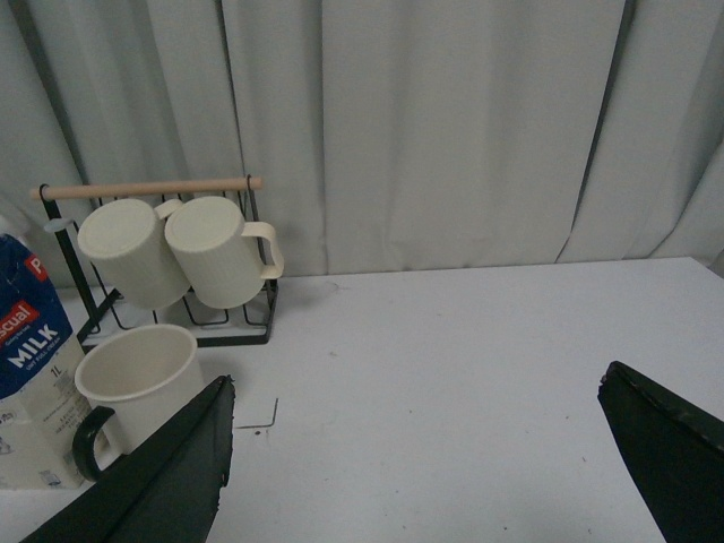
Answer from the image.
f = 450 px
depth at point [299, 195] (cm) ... 57.0
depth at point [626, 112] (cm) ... 51.8
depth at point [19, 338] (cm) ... 31.2
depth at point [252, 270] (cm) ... 47.8
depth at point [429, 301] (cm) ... 59.8
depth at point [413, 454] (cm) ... 39.2
